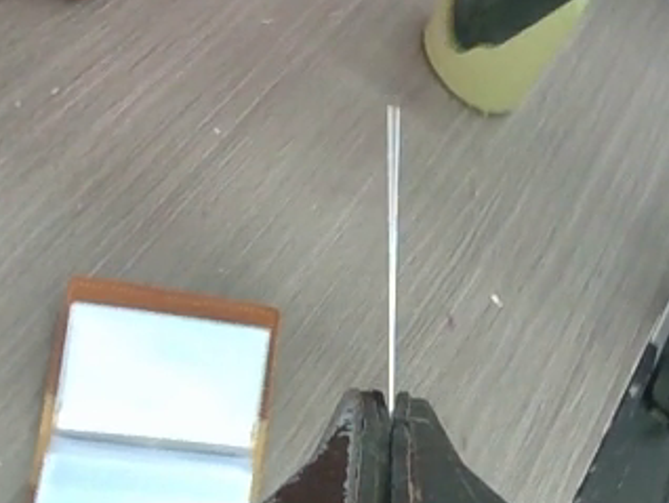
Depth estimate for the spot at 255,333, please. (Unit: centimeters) 41.0 cm.
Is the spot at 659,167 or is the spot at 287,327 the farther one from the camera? The spot at 659,167.
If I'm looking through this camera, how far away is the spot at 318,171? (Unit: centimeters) 50.3 cm.
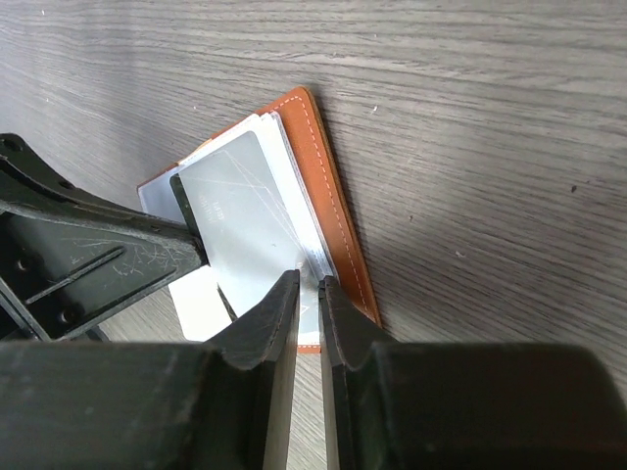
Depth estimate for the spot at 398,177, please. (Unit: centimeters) 12.4 cm.
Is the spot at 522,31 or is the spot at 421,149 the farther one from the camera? The spot at 421,149.
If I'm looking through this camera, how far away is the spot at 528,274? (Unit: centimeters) 10.4 cm.
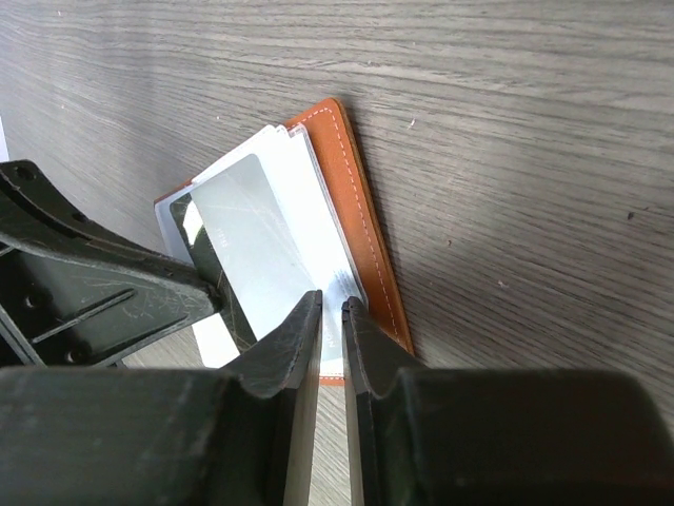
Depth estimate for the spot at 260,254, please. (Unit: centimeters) 16.6 cm.
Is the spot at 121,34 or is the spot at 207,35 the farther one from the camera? The spot at 121,34.
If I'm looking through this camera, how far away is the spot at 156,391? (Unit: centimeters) 3.3 cm.
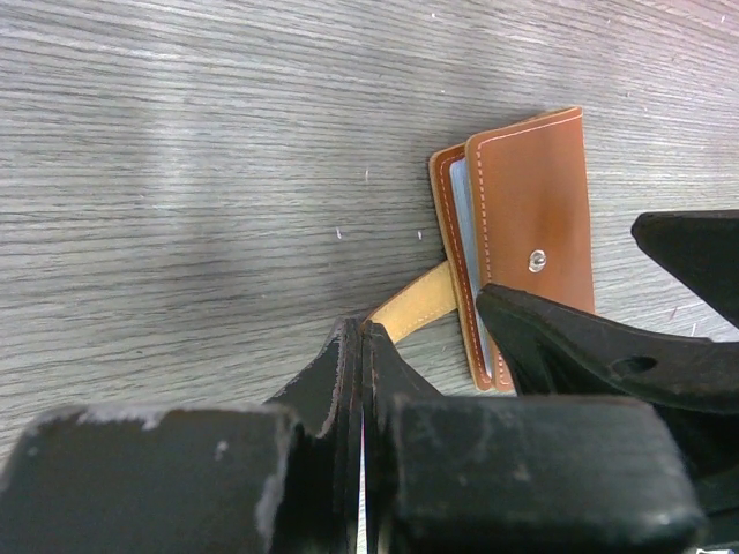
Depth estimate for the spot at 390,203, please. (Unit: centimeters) 16.3 cm.
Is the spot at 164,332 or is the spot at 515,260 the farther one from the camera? The spot at 515,260.
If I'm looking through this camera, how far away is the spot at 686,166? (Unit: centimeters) 26.8 cm.
